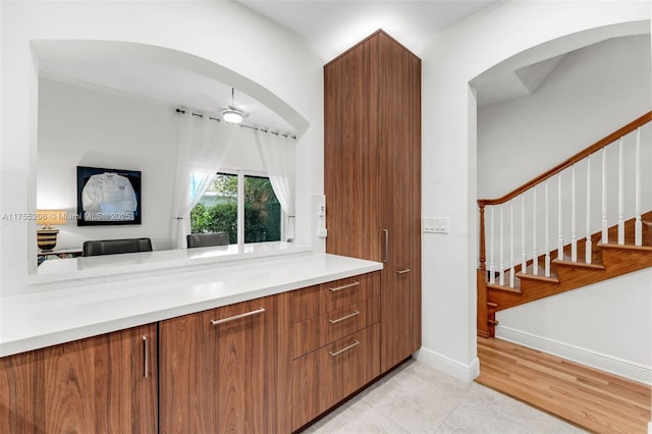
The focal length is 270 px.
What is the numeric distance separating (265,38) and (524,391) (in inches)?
120

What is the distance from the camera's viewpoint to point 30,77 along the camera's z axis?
1.20m

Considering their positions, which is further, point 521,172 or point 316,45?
point 521,172

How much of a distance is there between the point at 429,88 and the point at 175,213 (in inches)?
144

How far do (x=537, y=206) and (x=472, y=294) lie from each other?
197 cm

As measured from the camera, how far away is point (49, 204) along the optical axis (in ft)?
10.3

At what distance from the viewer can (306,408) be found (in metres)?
1.41

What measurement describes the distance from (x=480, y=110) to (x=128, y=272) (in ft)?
13.9

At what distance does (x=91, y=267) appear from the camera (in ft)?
4.36

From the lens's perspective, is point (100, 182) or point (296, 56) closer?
point (296, 56)

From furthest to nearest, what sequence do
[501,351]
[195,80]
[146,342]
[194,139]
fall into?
[194,139] → [195,80] → [501,351] → [146,342]

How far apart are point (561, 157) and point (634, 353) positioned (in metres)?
1.99

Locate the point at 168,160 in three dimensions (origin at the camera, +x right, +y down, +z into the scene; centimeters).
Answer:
(-231, -83, 398)

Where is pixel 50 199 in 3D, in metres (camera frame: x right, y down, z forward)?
(-3.19, -0.21, 3.15)

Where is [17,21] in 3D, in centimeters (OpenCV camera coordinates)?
(-133, -84, 117)

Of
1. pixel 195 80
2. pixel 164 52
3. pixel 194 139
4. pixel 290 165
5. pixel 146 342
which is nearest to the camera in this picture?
pixel 146 342

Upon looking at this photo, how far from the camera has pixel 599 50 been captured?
110 inches

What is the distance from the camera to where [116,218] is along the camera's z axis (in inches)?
140

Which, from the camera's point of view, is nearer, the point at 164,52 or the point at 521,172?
the point at 164,52

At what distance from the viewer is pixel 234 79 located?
1869 millimetres

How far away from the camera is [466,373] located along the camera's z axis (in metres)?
1.96

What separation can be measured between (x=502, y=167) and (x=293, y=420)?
3.64m

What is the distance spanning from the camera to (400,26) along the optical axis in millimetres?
2061
